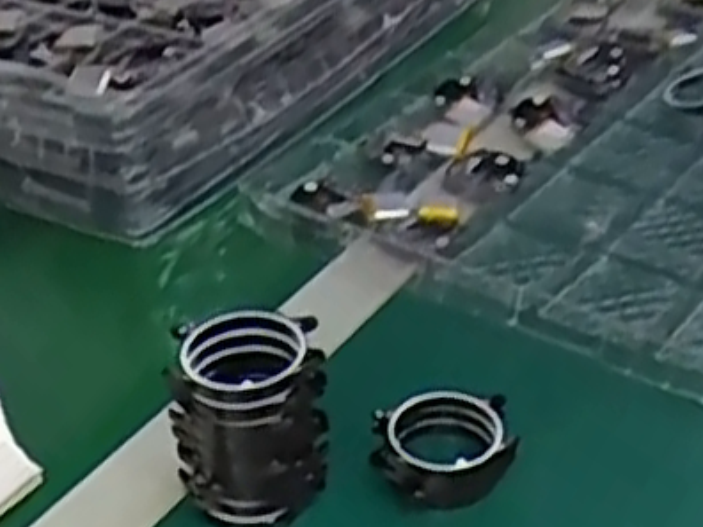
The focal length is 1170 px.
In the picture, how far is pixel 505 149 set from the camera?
66.5 centimetres

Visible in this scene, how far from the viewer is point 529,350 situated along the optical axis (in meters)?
0.522

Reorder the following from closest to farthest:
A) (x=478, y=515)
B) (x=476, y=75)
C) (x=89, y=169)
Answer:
(x=478, y=515) < (x=89, y=169) < (x=476, y=75)

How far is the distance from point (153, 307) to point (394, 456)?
24.3cm

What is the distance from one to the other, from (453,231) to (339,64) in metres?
0.186

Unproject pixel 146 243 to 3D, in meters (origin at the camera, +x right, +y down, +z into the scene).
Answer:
(-0.108, -0.010, 0.627)

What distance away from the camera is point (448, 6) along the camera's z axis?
86.0cm

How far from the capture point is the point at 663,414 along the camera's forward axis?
48.8 centimetres

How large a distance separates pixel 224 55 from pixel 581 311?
25.3 cm

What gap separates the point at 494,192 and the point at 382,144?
3.33 inches

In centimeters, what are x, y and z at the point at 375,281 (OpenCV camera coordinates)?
(1.2, 0.9, 59.3)

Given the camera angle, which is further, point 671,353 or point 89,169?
point 89,169

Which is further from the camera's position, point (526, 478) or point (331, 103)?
point (331, 103)

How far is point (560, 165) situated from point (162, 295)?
23.5cm

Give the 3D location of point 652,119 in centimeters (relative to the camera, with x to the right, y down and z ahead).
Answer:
(18.1, -8.7, 70.1)

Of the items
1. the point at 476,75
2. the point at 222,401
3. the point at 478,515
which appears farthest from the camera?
the point at 476,75

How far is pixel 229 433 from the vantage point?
420 millimetres

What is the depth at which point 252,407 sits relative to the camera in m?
0.414

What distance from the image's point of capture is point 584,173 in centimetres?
65.5

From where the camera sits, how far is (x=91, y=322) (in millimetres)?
670

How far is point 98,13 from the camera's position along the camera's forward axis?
2.252 feet

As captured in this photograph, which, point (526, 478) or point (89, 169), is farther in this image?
point (89, 169)

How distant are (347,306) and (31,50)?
23.2 centimetres
